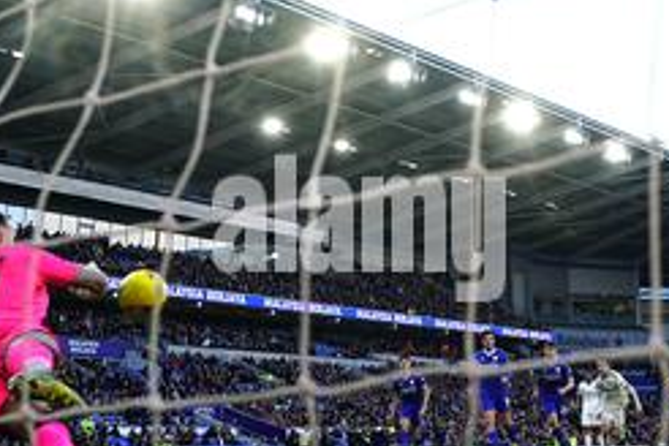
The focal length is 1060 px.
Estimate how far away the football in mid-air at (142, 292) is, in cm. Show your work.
Opposite edges: (116, 290), (167, 290)
Physical span ≈ 25.2 cm
Apparent span = 167 - 116 = 51 px
Distance = focal length × physical span / apparent span = 1060 × 25.2 / 51 = 523.8 cm
